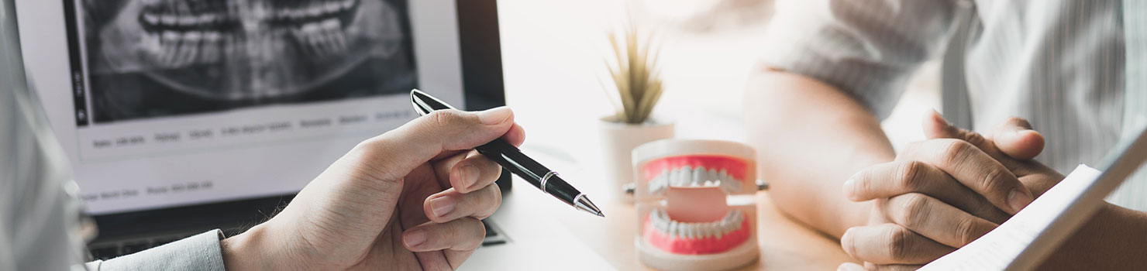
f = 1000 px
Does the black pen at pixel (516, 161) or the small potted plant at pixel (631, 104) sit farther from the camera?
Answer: the small potted plant
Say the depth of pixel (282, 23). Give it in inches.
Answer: 33.0 inches
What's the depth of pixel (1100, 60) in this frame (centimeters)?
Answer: 82.2 centimeters
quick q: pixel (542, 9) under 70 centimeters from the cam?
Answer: no
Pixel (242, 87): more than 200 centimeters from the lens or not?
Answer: no
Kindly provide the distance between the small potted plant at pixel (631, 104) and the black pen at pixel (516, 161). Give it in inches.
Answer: 11.5 inches
